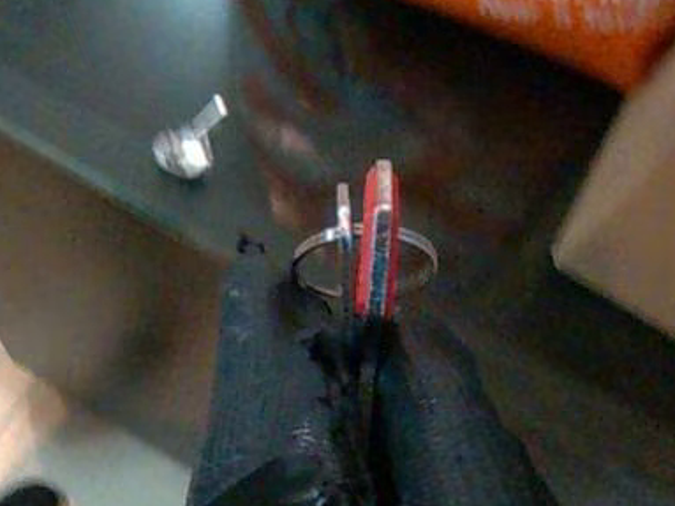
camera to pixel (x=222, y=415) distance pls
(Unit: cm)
6.4 cm.

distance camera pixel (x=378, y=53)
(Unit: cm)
43.5 cm.

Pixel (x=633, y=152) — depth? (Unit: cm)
34.5 cm.

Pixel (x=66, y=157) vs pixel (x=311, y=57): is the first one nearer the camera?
Yes.

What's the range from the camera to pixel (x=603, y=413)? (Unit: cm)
34.5 cm.

